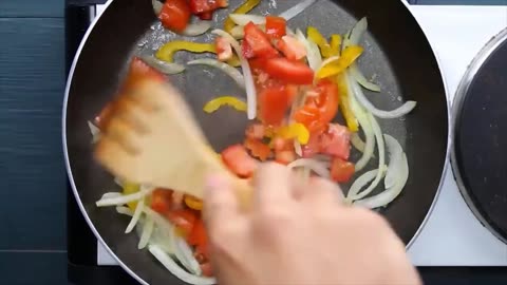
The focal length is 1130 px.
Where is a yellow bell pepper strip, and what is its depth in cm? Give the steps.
Position in the image: (191, 48)
Opposite edges: (160, 49), (237, 56)
Apparent size = √((237 - 160)² + (56 - 49)²) = 77 px
True size ≈ 5.4 cm
Distance = focal length · true size / apparent size = 1130 · 5.4 / 77 = 79.2 cm
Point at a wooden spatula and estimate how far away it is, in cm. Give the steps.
Position in the image: (160, 143)
Opposite edges: (111, 111), (248, 201)
Apparent size = √((248 - 111)² + (201 - 111)²) = 164 px
True size ≈ 10.7 cm
Distance = focal length · true size / apparent size = 1130 · 10.7 / 164 = 73.7 cm
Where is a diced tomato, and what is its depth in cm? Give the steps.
Position in the image: (319, 107)
Opposite edges: (307, 128), (333, 82)
Apparent size = √((333 - 307)² + (128 - 82)²) = 53 px
True size ≈ 3.6 cm
Distance = focal length · true size / apparent size = 1130 · 3.6 / 53 = 76.8 cm
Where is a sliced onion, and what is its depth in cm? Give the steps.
Position in the image: (363, 126)
Opposite edges: (346, 73), (369, 160)
Apparent size = √((369 - 346)² + (160 - 73)²) = 90 px
True size ≈ 6.3 cm
Distance = focal length · true size / apparent size = 1130 · 6.3 / 90 = 79.1 cm
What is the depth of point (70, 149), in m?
0.75
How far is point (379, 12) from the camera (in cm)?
78.7
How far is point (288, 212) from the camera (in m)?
0.56
